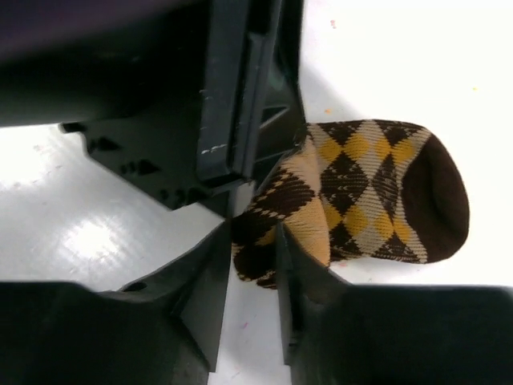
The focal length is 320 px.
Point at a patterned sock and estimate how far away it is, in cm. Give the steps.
Pixel: (371, 188)
Edges: (333, 123), (355, 257)
Size in pixels = sqrt((355 - 333)^2 + (257 - 123)^2) = 136 px
Real size ≈ 7.6 cm
Distance from the camera = focal length * real size / size in pixels = 320 * 7.6 / 136 = 17.9 cm
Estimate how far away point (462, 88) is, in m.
0.209
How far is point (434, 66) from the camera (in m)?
0.206
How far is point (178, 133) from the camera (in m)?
0.072
